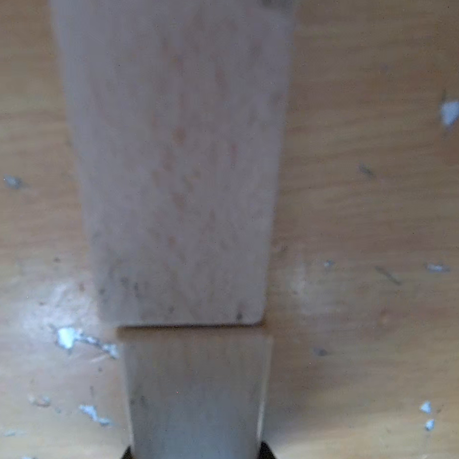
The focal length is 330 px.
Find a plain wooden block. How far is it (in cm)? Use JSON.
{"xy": [207, 388], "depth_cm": 7.1}
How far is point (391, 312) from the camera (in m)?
0.077
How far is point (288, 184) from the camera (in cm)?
6.3
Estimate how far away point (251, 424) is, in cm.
7.6
